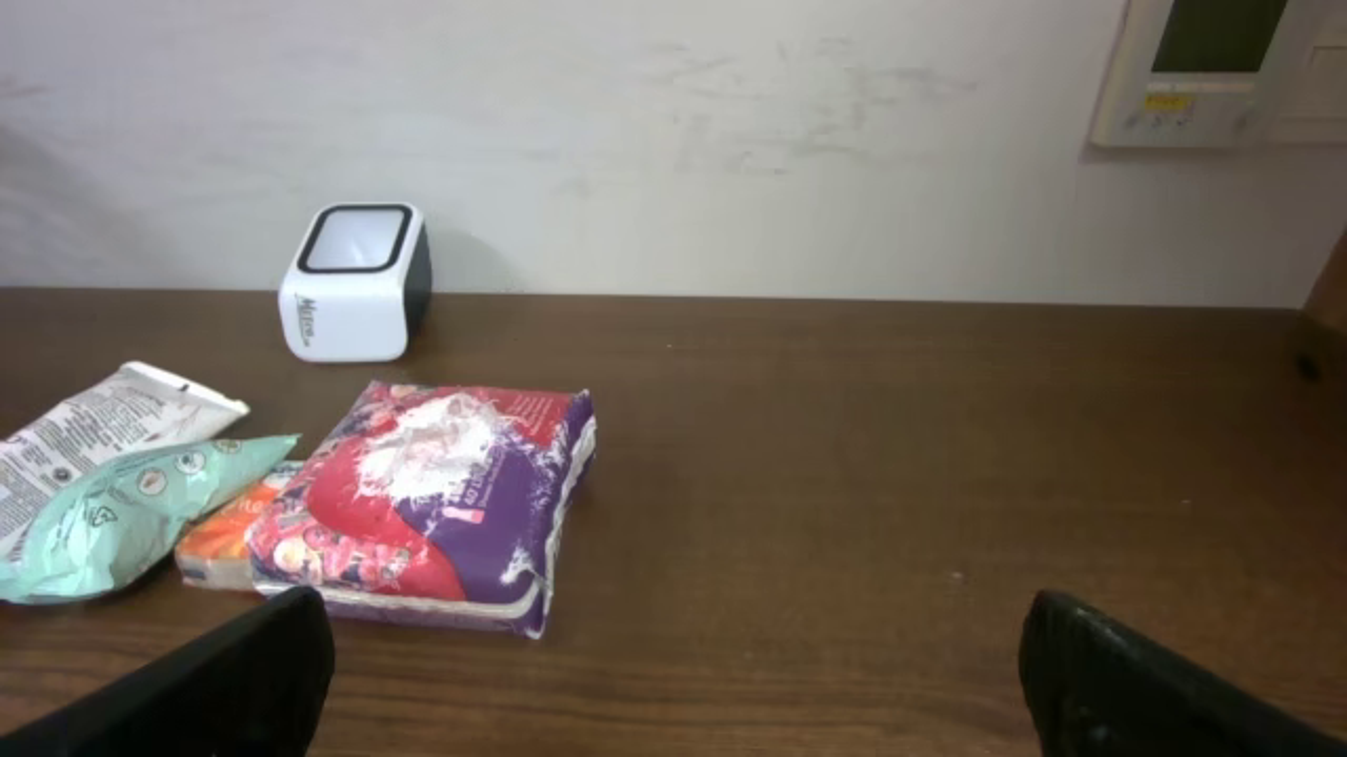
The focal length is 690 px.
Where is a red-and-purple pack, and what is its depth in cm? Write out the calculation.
Pixel: (409, 524)
Opposite edges: (290, 485), (562, 514)
Span in pixels = √((562 − 290)² + (514 − 485)²) = 274 px
Actual span ≈ 11.9 cm
Depth = focal length × actual span ÷ span in pixels = 690 × 11.9 ÷ 274 = 30.0 cm
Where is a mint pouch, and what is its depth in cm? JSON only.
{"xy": [110, 524], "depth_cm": 28.8}
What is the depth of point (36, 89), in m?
0.551
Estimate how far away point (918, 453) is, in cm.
41.9
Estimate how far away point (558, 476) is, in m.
0.314
